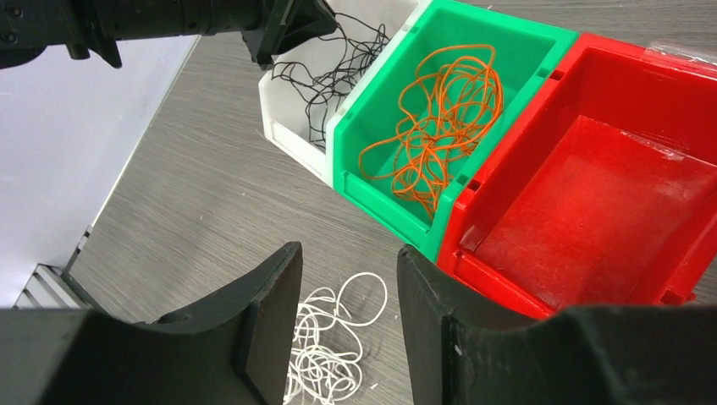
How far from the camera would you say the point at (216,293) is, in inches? 3.6 inches
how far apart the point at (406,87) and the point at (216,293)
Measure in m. 0.270 metres
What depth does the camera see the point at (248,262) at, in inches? 15.7 inches
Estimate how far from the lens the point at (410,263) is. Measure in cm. 11.7 centimetres
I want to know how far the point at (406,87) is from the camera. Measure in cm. 31.9 centimetres
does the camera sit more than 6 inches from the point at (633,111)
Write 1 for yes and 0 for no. 1
